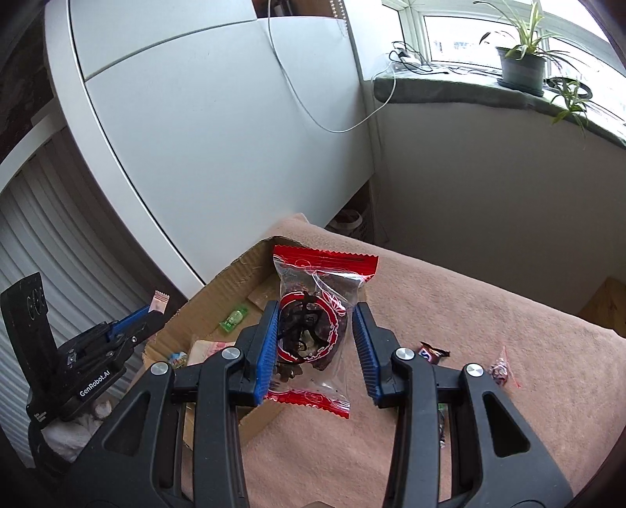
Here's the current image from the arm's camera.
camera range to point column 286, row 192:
19.3 in
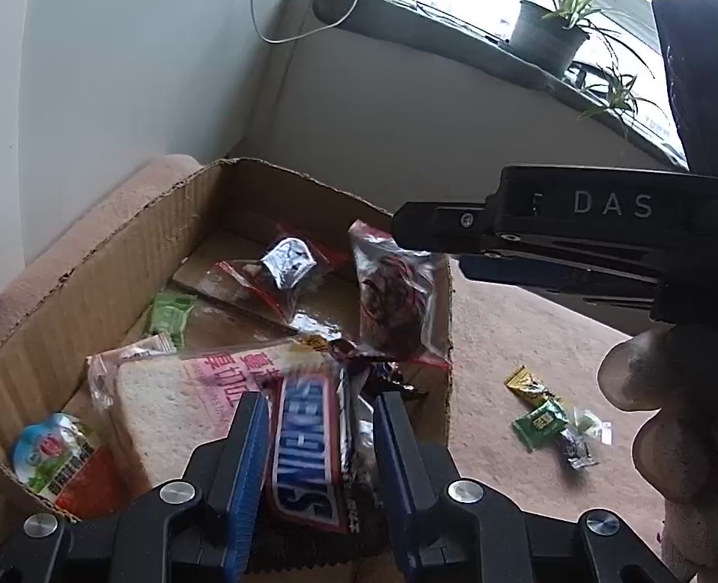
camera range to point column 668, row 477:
4.1 in
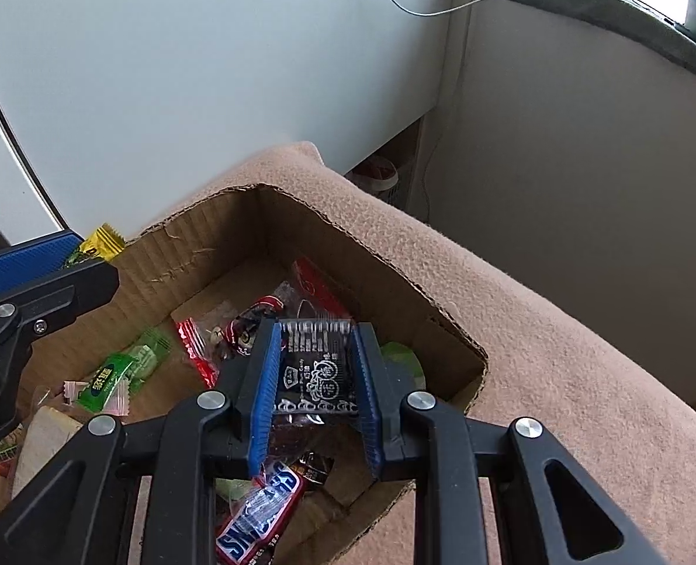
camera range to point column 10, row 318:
2.7 in
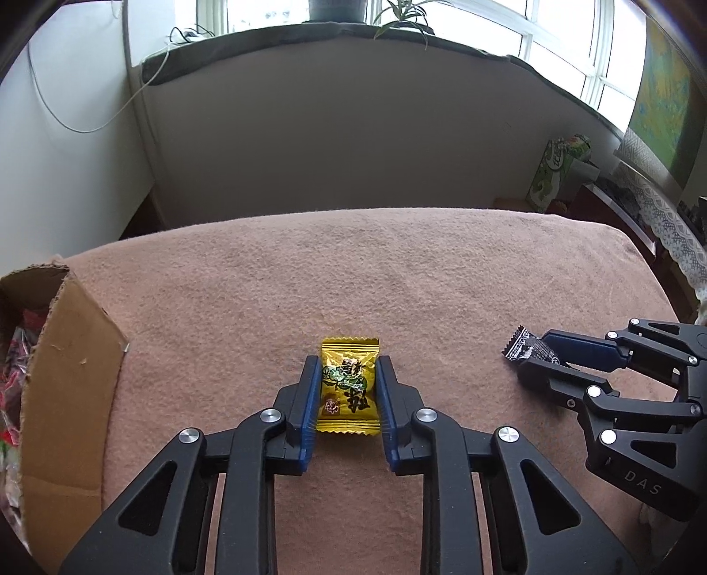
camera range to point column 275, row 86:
16.5 in
